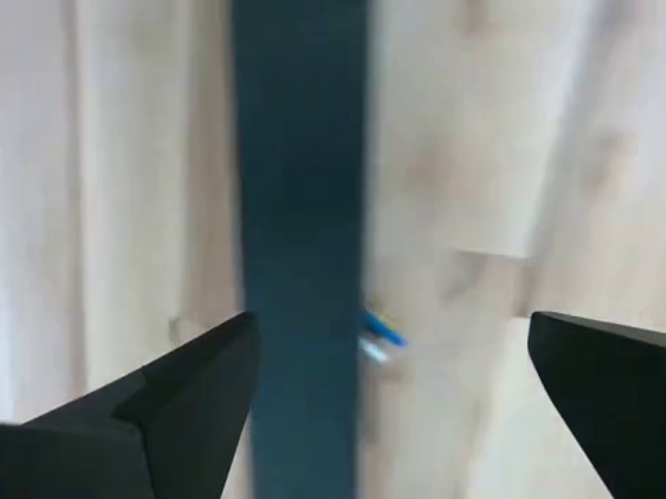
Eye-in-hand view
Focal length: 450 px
**Say the depth of the point at x=63, y=279. [cm]**
Approximately 23.7 centimetres.

**How long would a straight line from the point at x=239, y=126 to the point at x=655, y=257 be in cm?**
~20.5 centimetres

**Estimate, in the real 3D scene, the distance from the point at x=622, y=46 to the point at x=63, y=279. [cm]**
Close to 28.6 centimetres.

**Determine the distance from the point at x=545, y=58 to the point at x=632, y=462. [cm]**
Close to 17.1 centimetres.

**i need the depth for the point at x=239, y=126
[cm]**
About 20.0 centimetres from the camera.

